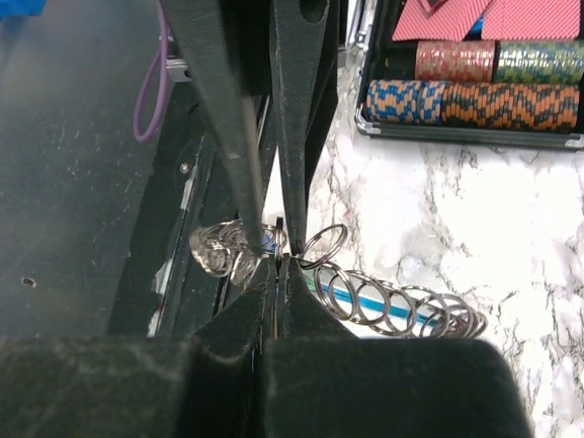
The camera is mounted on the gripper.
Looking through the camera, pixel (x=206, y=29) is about 0.116 meters away.
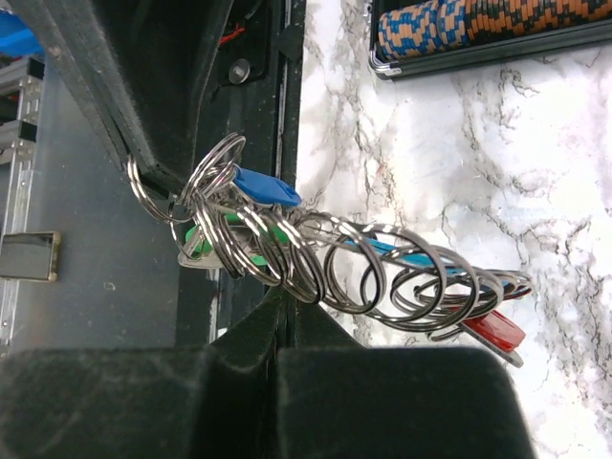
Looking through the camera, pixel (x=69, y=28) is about 0.081 meters away.
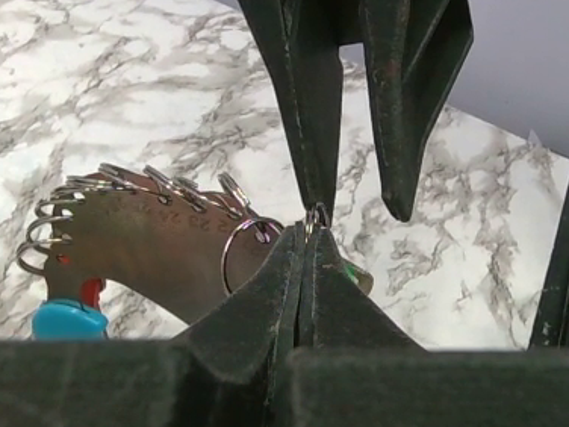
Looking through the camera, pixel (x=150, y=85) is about 0.625 meters away.
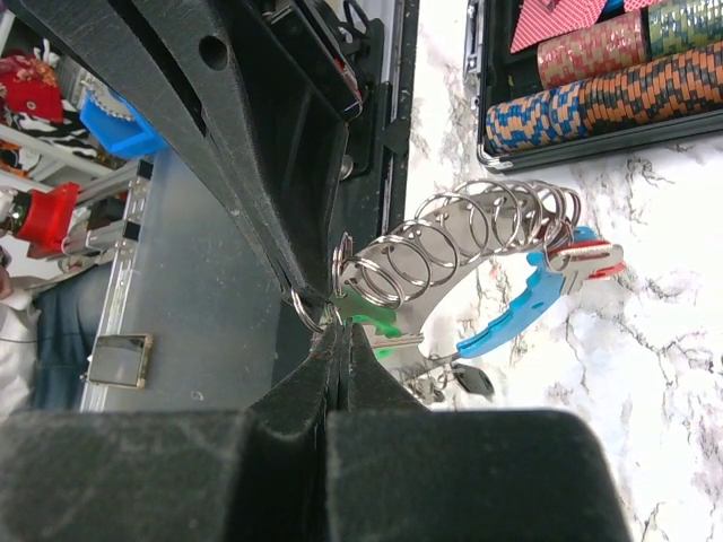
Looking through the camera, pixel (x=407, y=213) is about 0.430 meters away.
